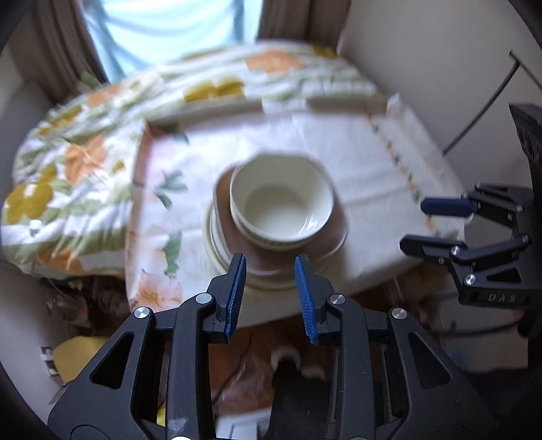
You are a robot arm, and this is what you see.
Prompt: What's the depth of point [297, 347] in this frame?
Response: Approx. 81.4 centimetres

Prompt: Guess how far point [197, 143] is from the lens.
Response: Approx. 38.9 centimetres

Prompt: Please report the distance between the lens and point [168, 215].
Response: Approx. 31.7 centimetres

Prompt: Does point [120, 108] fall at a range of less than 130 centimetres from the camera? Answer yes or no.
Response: Yes

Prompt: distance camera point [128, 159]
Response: Approx. 58.7 centimetres

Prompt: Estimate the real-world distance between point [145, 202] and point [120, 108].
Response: Approx. 69.6 centimetres

